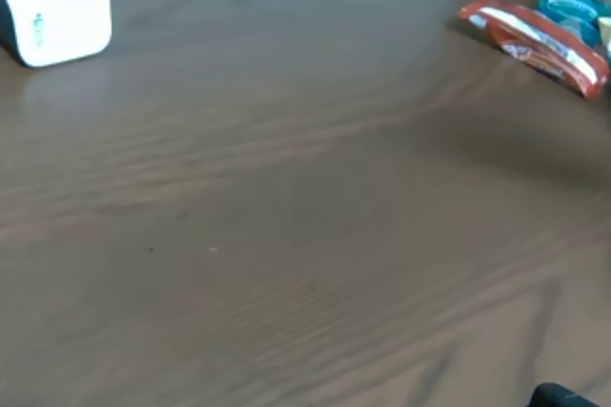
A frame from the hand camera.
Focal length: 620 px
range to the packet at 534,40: 62 centimeters
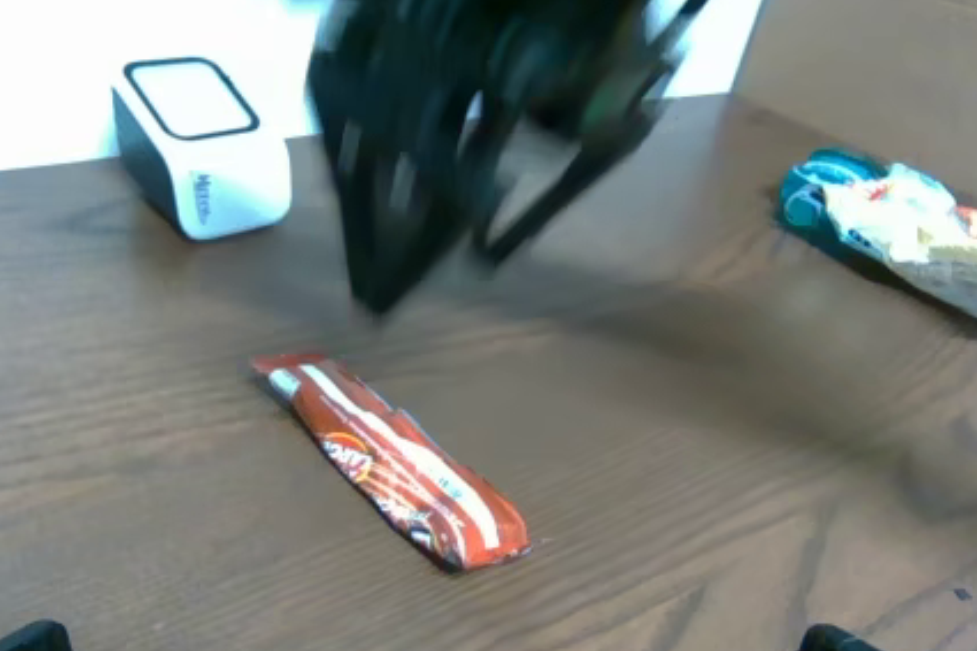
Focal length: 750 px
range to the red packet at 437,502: 33 centimeters
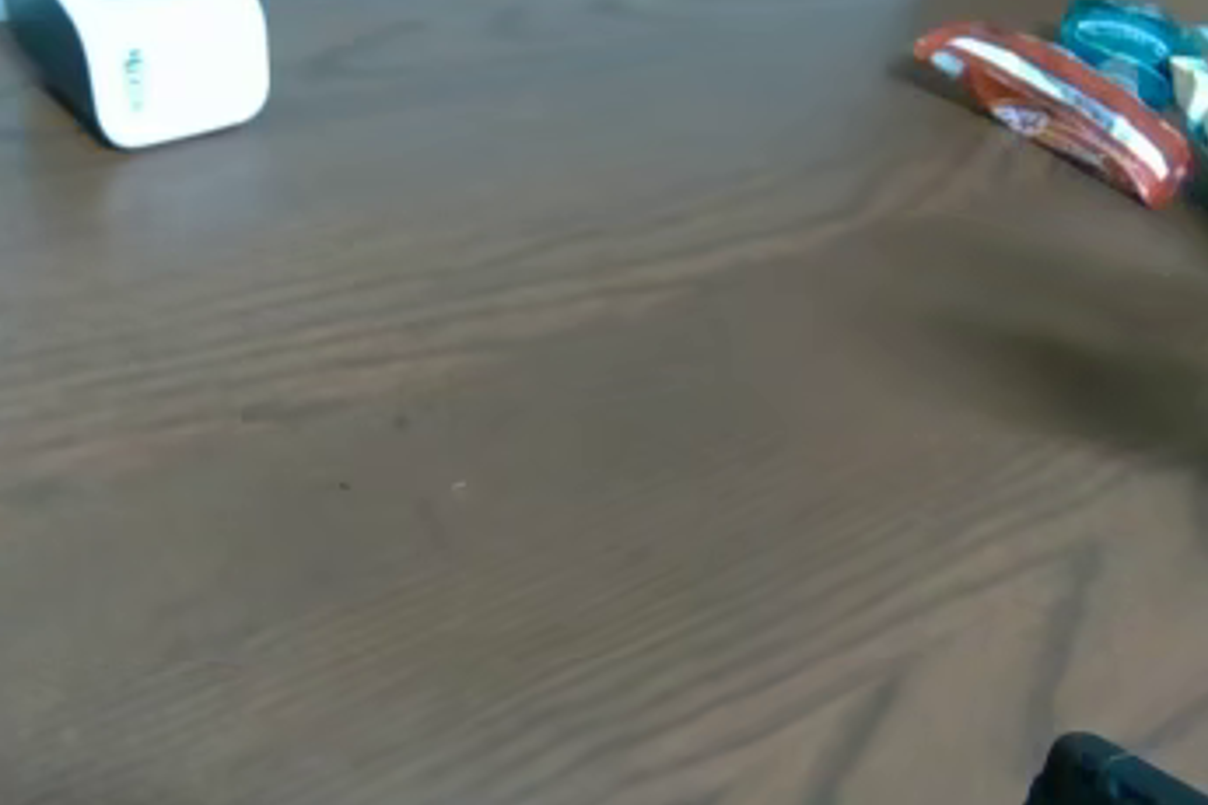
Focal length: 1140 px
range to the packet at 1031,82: 62 centimeters
